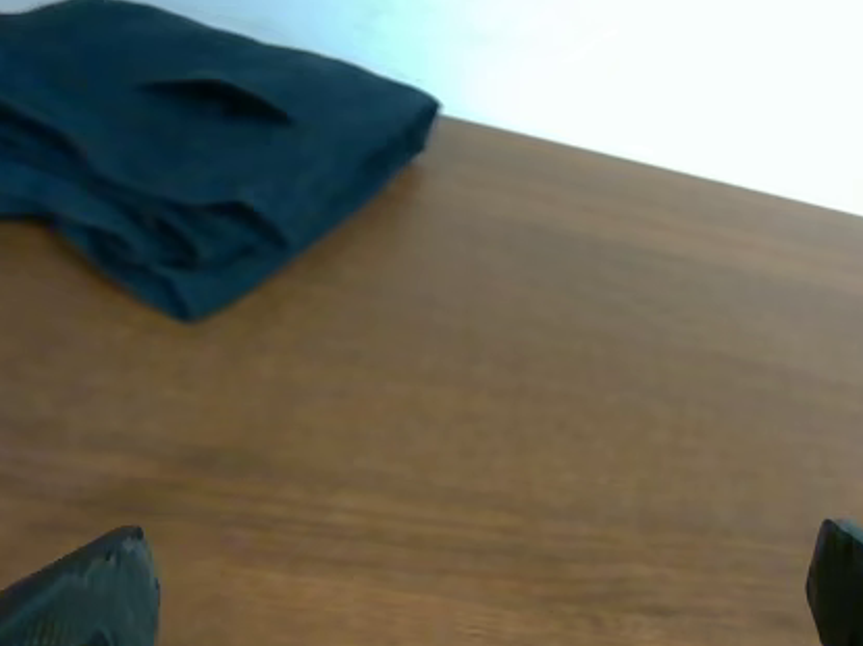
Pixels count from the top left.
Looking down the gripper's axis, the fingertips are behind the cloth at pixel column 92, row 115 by 11.4 in.
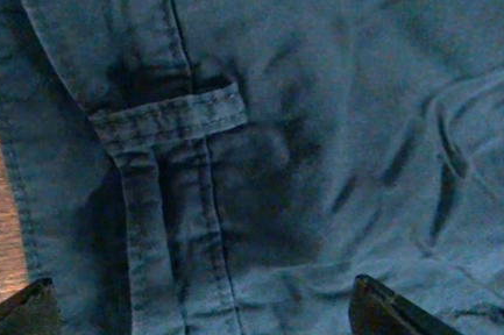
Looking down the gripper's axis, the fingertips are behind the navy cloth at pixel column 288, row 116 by 2.2 in.
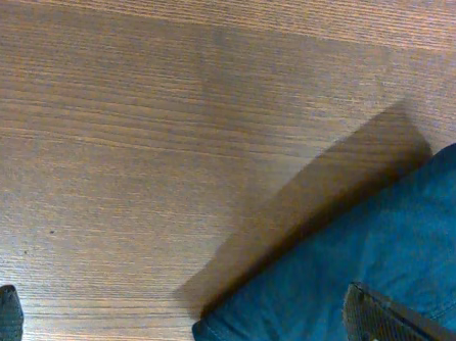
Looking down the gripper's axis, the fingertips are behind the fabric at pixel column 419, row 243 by 5.7 in.
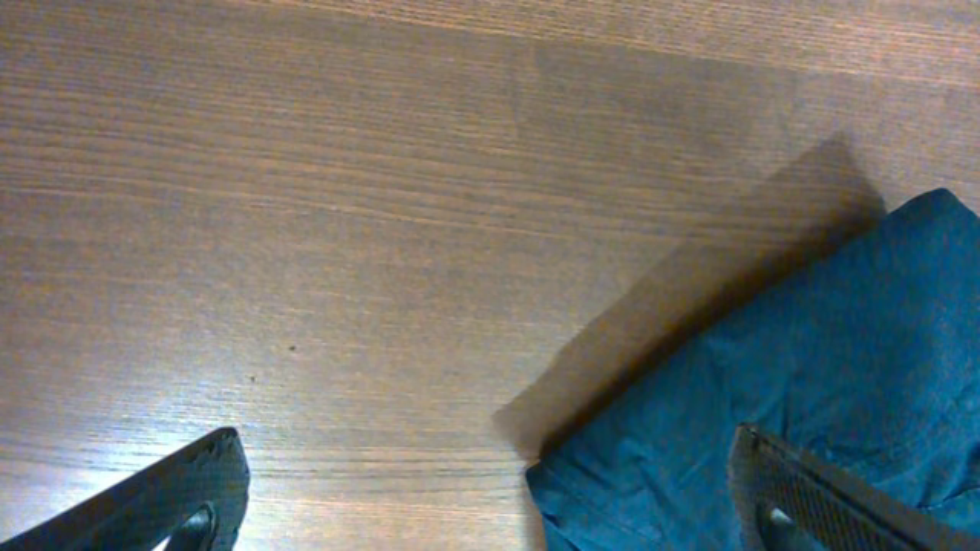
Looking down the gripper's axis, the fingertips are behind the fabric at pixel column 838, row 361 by 5.5 in.
